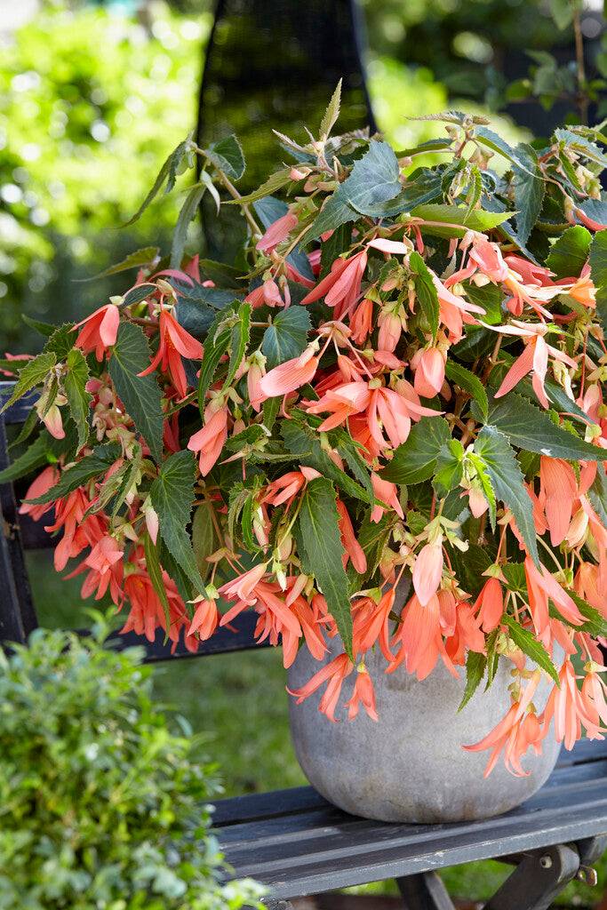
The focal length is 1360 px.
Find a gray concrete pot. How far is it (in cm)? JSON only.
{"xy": [411, 746], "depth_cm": 129.1}
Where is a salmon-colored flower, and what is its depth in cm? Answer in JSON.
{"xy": [174, 351], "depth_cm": 115.3}
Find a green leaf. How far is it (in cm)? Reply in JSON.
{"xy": [327, 552], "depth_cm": 106.6}
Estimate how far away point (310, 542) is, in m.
1.07
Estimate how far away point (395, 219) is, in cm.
115.3
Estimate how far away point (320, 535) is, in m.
1.07
